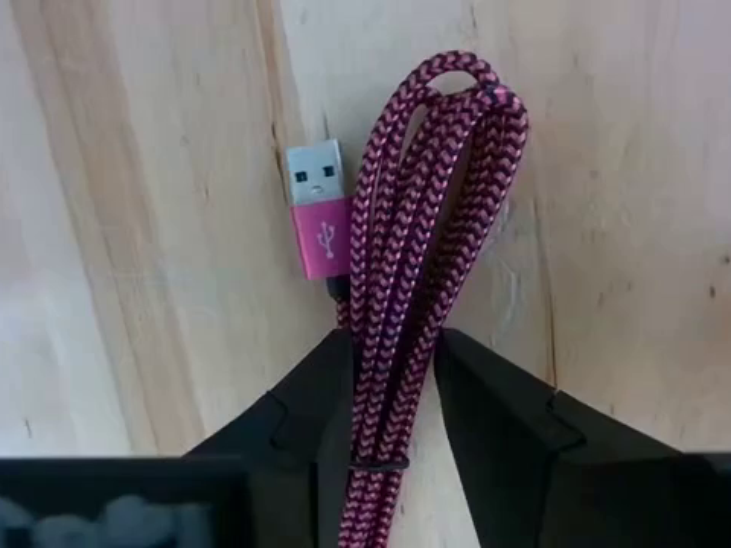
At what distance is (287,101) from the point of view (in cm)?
8.8

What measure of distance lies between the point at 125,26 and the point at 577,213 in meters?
0.092

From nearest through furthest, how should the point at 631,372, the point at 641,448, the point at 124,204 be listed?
the point at 641,448
the point at 631,372
the point at 124,204

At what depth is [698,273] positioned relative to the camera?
76mm

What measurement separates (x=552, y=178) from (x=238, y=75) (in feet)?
0.196

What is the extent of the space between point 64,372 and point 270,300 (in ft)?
0.208

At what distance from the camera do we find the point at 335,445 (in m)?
0.069

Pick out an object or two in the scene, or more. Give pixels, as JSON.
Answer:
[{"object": "coiled pink USB cable", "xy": [407, 229]}]

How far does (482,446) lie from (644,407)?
0.092 feet

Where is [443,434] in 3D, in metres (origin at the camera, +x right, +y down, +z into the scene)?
(0.015, 0.031, 0.095)

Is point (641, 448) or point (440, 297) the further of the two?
point (440, 297)

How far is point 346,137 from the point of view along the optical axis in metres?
0.086

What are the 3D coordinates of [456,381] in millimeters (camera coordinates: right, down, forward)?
(16, 19, 90)

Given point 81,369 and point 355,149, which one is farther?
point 81,369

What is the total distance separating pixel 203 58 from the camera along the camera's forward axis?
0.306ft

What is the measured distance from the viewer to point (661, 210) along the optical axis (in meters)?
0.076

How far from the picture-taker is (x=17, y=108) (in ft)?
0.351

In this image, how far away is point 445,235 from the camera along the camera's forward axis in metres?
0.085
